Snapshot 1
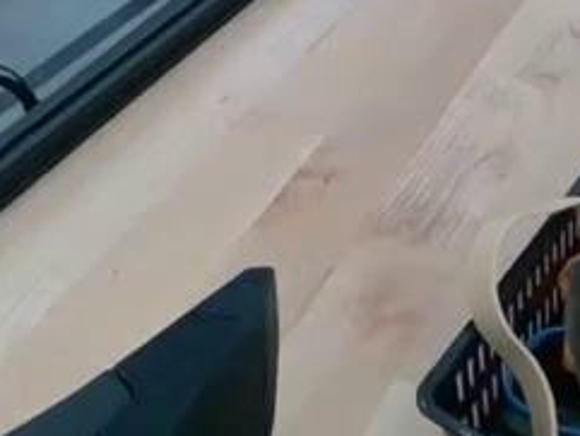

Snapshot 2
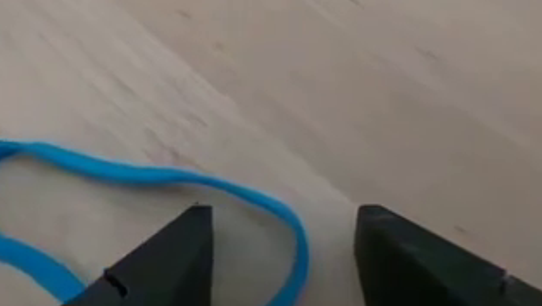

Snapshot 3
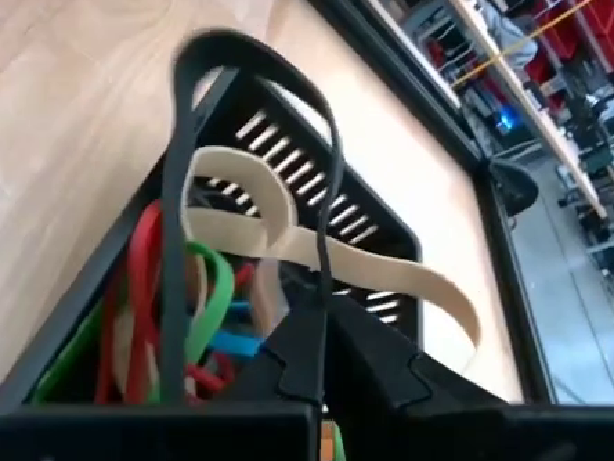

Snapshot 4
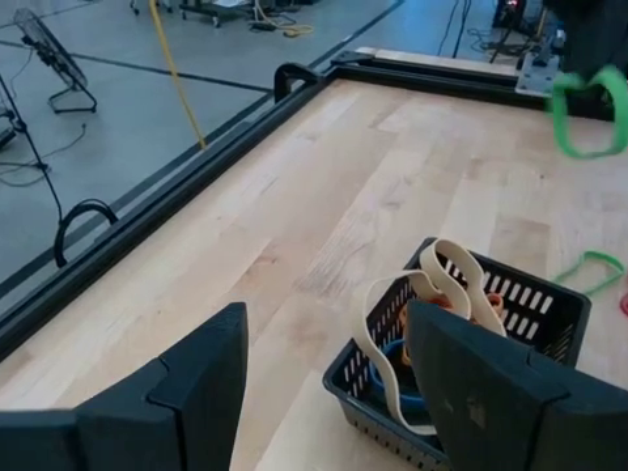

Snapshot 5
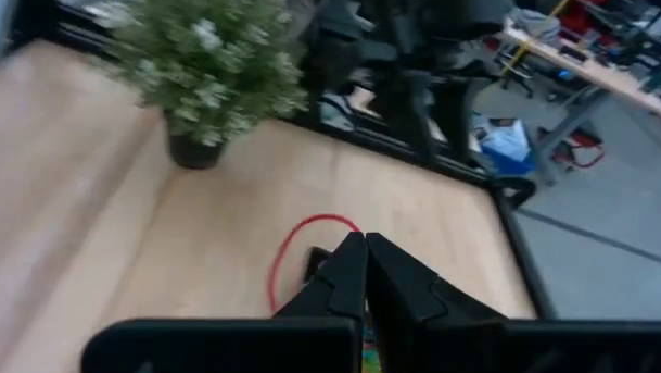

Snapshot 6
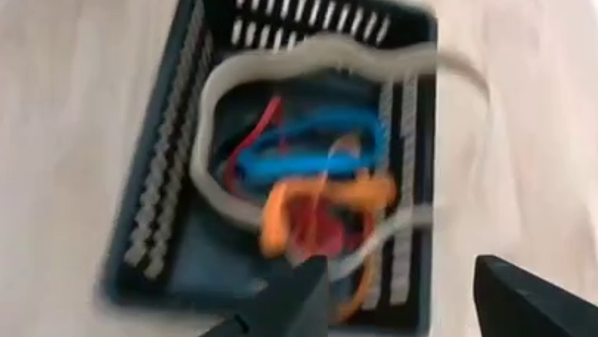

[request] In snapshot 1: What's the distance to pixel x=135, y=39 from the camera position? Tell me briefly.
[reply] Looking through the camera, pixel x=135, y=39 is about 0.439 meters away.
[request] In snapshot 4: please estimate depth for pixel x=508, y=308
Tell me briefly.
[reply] Pixel x=508, y=308 lies at roughly 0.305 meters from the camera.
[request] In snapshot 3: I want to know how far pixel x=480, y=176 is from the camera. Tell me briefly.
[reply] In camera coordinates, pixel x=480, y=176 has a depth of 0.516 meters.
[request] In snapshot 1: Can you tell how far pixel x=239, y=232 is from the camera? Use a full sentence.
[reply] From the look of it, pixel x=239, y=232 is 0.351 meters from the camera.
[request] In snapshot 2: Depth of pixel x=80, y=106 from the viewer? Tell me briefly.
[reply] The z-distance from the camera to pixel x=80, y=106 is 0.120 meters.
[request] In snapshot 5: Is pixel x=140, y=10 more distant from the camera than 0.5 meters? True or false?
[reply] false
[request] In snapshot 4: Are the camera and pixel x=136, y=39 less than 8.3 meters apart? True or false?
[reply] true
